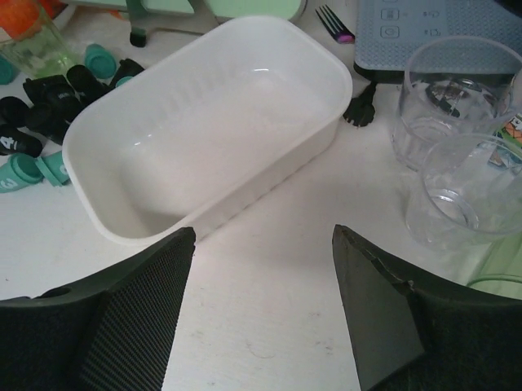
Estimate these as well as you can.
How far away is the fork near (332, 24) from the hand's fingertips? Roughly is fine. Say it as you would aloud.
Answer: thirty-four centimetres
